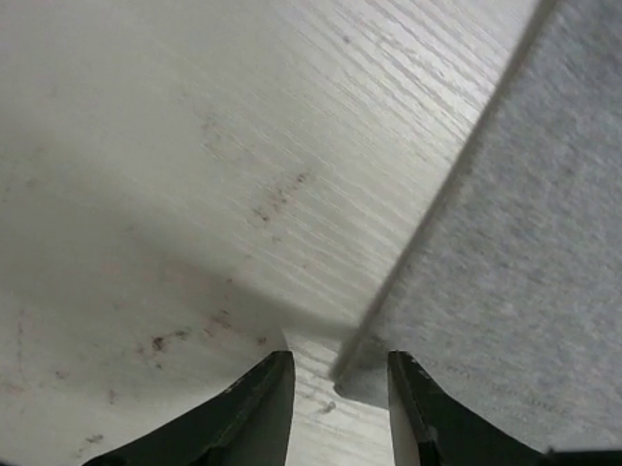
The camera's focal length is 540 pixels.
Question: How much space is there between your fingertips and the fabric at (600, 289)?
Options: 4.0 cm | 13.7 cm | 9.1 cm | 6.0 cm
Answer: 9.1 cm

